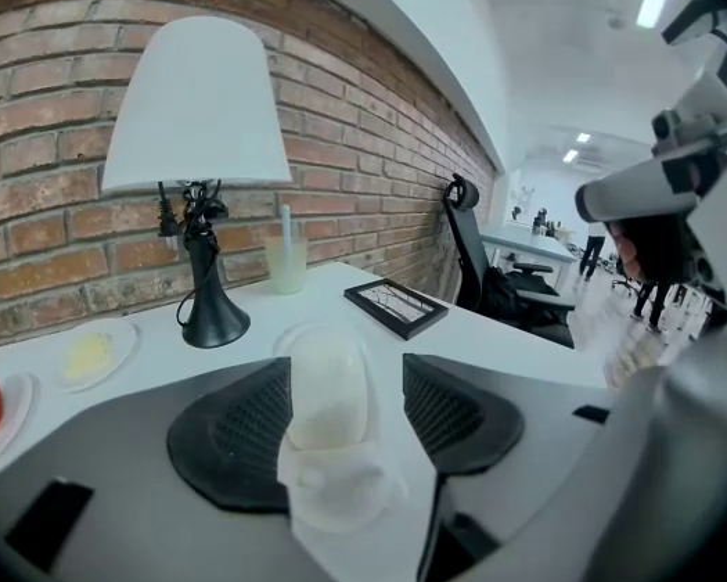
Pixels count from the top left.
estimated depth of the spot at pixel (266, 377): 0.074 m
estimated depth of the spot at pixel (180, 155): 0.098 m
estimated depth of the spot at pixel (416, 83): 0.533 m
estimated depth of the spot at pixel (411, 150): 0.646 m
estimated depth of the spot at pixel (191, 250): 0.196 m
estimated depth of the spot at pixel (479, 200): 1.700 m
